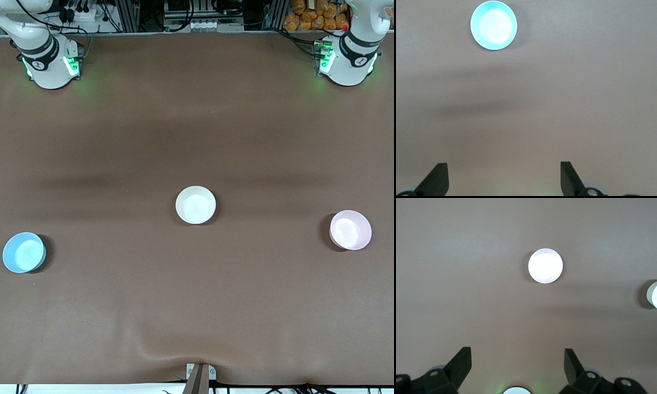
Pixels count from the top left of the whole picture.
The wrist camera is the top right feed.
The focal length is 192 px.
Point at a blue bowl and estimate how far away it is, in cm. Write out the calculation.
Pixel: (493, 24)
Endpoints: (476, 8), (511, 42)
Size in the image = √((511 - 476)² + (42 - 8)²) = 49 px
Actual size ≈ 12.6 cm
Depth = focal length × actual size / size in the image = 192 × 12.6 / 49 = 49.4 cm
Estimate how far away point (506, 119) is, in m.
0.593
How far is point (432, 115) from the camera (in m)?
0.595
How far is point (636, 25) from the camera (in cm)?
51.6
